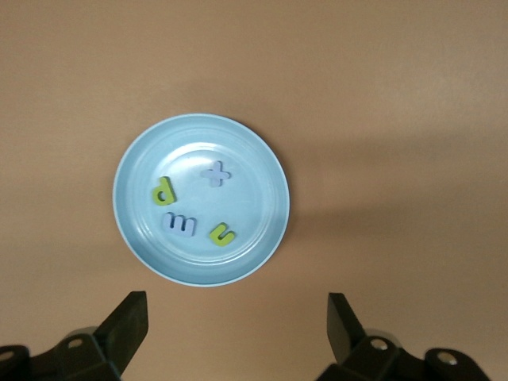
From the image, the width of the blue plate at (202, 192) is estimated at 20 cm.
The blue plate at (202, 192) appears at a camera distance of 36 cm.
